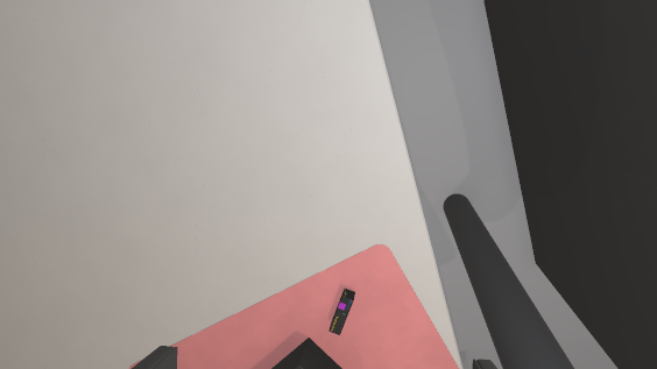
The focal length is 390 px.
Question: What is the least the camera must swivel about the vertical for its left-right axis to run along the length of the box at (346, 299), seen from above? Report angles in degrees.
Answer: 72

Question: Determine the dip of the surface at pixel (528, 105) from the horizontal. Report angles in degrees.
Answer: 90

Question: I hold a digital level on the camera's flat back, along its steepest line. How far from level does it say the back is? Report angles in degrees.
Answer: 17

